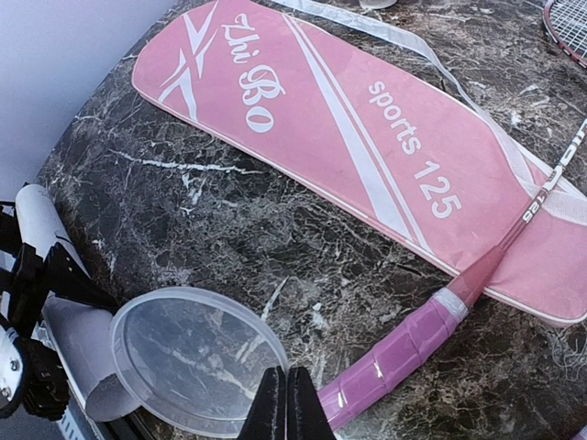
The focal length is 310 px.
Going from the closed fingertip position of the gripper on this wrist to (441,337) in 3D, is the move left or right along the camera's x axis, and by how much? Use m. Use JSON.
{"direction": "right", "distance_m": 0.083}

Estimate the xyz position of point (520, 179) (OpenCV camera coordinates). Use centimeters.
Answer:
(15.5, -2.8, 16.7)

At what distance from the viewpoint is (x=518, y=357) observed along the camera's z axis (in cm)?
13.9

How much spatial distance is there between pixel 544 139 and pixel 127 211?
40.6 cm

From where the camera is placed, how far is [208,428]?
100mm

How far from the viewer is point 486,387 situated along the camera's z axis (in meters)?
0.14

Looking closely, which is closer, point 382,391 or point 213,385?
point 213,385

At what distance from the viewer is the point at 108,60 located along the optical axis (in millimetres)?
555

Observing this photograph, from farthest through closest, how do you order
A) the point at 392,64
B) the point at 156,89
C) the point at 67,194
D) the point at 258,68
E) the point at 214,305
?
the point at 67,194, the point at 156,89, the point at 258,68, the point at 392,64, the point at 214,305

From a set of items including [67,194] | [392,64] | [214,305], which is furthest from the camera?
[67,194]

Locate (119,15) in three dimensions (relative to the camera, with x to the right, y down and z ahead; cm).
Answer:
(-37.1, -46.2, 53.4)

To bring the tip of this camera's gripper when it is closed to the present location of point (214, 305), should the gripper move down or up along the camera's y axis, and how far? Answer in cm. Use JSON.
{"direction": "up", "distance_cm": 2.4}

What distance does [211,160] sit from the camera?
298 millimetres

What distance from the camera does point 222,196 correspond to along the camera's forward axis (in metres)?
0.27

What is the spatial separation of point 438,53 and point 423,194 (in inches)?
6.26

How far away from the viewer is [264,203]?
0.832 ft

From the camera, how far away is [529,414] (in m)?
0.12

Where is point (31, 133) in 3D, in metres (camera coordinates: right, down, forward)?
(-0.535, -0.185, 0.497)

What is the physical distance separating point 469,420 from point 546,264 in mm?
103

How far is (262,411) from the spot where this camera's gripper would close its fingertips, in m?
0.03

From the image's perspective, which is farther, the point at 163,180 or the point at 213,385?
the point at 163,180

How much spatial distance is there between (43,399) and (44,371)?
0.02 m

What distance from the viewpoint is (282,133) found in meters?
0.26

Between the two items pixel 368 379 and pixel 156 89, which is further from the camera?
pixel 156 89

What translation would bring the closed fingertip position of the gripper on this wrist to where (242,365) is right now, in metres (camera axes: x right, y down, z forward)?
(-0.016, 0.000, 0.012)

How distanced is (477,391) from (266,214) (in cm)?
19.6

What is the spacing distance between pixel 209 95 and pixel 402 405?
0.34 m
